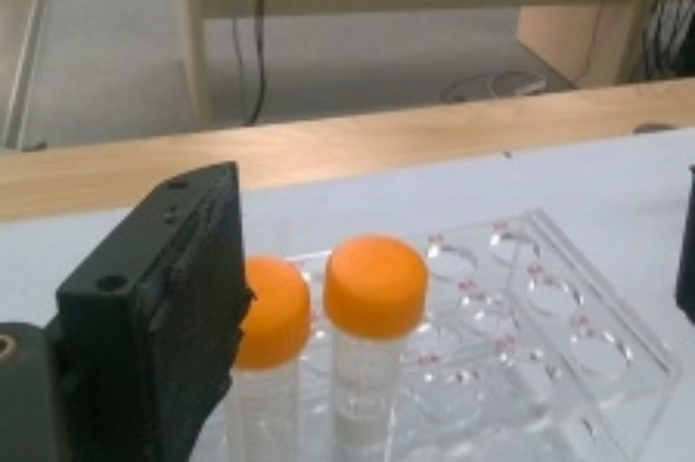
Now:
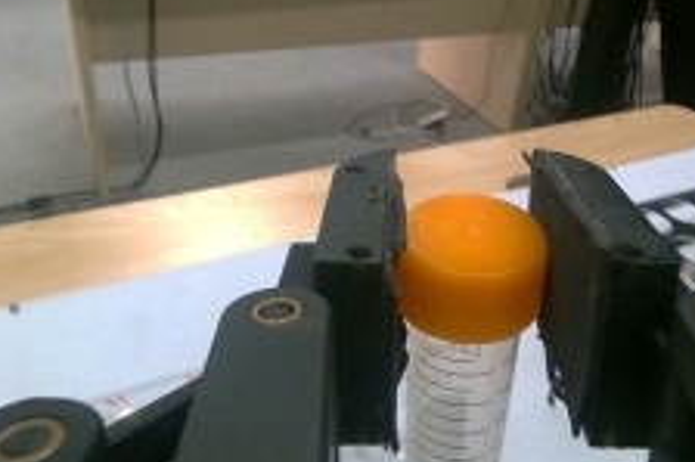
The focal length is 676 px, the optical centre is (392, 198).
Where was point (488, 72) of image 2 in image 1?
[591, 44]
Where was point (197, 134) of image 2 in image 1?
[294, 95]
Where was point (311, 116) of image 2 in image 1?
[407, 82]
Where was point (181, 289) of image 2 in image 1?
[319, 200]
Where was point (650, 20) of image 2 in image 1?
out of view
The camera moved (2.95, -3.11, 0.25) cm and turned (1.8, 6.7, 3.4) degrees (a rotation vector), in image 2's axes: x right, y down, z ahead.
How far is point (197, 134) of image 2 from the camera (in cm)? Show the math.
In image 1: (294, 95)
Lens distortion: small
With the camera's turn undone = (294, 95) rotated by (-1.8, -6.7, -3.4) degrees = (207, 123)
Disparity in y = 123 − 134 = -11 px
Pixels from centre = 123 − 198 = -75 px
Depth = (focal length × move down − pixels from centre × move ahead) ÷ disparity = (676 × (-3.11) − (-75) × 0.25) ÷ (-11) = (-2102.36 − (-18.75)) ÷ (-11) = -2083.61 ÷ (-11) = 189.4 cm
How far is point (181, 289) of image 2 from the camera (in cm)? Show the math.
In image 1: (319, 200)
Lens distortion: small
With the camera's turn undone = (319, 200) rotated by (-1.8, -6.7, -3.4) degrees = (238, 228)
Disparity in y = 228 − 289 = -61 px
Pixels from centre = 228 − 198 = 30 px
Depth = (focal length × move down − pixels from centre × move ahead) ÷ disparity = (676 × (-3.11) − 30 × 0.25) ÷ (-61) = (-2102.36 − 7.5) ÷ (-61) = -2109.86 ÷ (-61) = 34.6 cm
